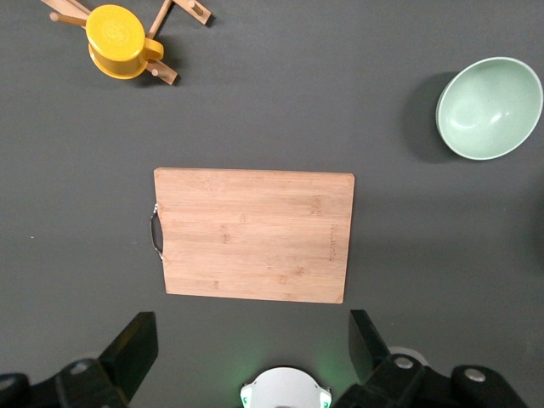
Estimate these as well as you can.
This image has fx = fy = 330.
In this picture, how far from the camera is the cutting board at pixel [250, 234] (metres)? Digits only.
0.572

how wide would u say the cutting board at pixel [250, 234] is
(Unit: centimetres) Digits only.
32.6

